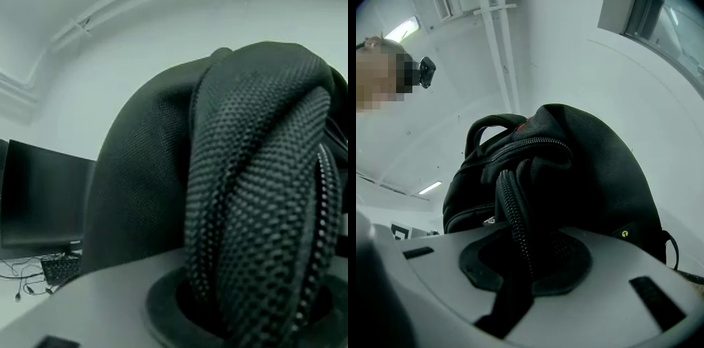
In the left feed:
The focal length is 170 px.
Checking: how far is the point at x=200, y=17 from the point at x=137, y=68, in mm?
741

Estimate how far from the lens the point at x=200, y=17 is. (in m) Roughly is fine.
1.25

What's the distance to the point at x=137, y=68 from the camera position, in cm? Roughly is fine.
153

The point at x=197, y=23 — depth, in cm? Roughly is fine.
125

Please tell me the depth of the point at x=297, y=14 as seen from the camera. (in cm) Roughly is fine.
76

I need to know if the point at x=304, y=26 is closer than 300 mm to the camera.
no

